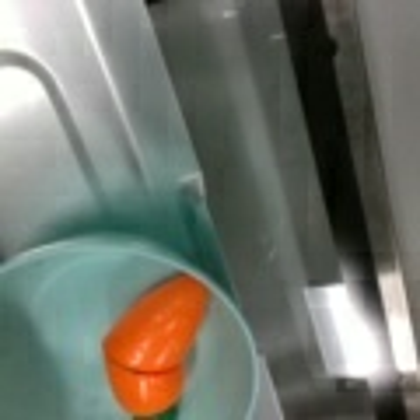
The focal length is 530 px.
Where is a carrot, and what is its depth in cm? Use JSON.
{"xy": [155, 344], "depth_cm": 23.3}
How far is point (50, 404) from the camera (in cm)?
26.3
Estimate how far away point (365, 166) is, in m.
0.25
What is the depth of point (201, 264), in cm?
24.2
